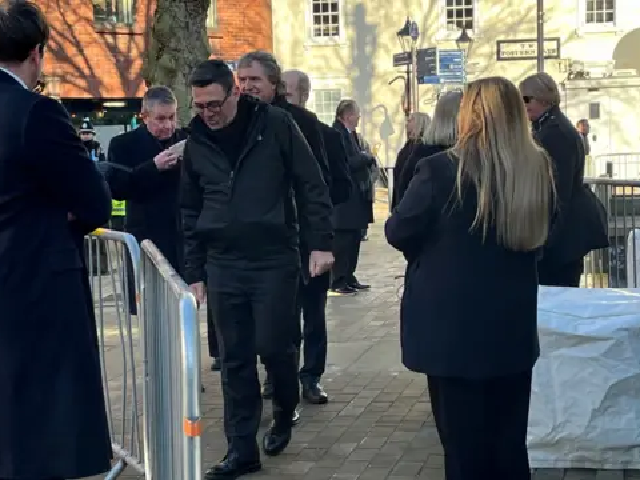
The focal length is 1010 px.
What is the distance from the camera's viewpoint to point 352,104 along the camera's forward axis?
11244mm

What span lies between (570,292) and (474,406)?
155cm

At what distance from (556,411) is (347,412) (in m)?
1.70

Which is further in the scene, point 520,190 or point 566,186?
point 566,186

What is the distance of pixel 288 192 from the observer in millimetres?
5326

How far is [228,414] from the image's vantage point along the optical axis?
17.2 ft

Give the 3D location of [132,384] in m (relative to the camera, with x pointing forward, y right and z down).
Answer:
(5.24, -0.97, 0.75)

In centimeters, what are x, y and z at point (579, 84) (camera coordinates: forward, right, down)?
(2390, 619, -371)

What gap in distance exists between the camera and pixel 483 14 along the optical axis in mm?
31272

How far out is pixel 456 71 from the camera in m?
21.9

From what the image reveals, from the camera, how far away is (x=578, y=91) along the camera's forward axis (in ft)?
78.7

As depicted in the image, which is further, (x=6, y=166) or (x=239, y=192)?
(x=239, y=192)

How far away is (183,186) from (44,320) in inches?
77.4

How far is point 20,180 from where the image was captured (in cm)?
343

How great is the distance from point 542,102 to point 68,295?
364 centimetres

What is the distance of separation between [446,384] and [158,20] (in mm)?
5811

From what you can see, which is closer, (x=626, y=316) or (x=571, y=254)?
(x=626, y=316)

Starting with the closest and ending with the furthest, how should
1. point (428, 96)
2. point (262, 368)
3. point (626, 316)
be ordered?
point (626, 316) < point (262, 368) < point (428, 96)

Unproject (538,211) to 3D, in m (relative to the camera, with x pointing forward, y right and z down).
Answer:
(3.81, 0.83, -0.11)

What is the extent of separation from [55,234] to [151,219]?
10.2ft

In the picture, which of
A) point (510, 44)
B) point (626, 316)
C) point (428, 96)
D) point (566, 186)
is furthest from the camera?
point (428, 96)

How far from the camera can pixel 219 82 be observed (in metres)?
5.05

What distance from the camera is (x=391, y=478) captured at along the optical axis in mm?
5137
